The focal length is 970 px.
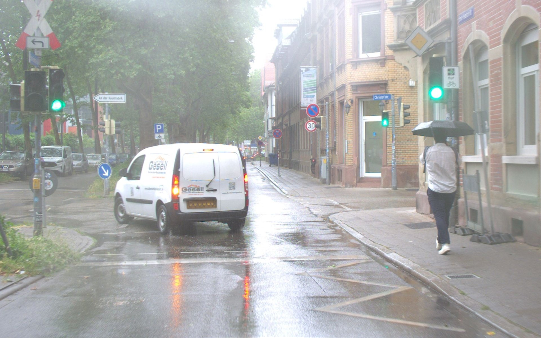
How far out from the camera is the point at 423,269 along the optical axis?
12.5 m

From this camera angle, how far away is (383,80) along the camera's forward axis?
36.1m

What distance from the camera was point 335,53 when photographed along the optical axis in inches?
1819

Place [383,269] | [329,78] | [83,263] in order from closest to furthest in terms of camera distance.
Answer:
[383,269] < [83,263] < [329,78]

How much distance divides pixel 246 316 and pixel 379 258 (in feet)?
17.6

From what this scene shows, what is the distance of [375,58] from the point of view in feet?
119

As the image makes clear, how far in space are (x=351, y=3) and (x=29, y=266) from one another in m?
27.6

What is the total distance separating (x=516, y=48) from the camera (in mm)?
15192

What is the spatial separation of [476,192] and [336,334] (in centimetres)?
831

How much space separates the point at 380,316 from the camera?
9158 millimetres

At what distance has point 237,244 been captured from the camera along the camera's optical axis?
62.6 feet

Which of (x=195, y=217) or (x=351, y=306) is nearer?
(x=351, y=306)

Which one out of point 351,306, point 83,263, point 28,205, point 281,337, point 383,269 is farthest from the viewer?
point 28,205

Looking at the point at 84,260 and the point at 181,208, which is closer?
the point at 84,260

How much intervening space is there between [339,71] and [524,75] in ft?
89.9

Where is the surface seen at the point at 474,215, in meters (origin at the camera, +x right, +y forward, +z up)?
(3.48, 16.33, -0.84)

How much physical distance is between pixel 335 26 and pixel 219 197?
91.3 feet

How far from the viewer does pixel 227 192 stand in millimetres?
18972

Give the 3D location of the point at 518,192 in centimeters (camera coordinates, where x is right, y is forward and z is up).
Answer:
(389, 1506, -41)

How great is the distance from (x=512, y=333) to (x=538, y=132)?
7.58 m

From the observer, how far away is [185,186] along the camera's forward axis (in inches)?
736

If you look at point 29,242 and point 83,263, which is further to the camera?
point 83,263

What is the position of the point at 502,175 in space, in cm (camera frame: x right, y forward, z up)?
(386, 1594, -17)
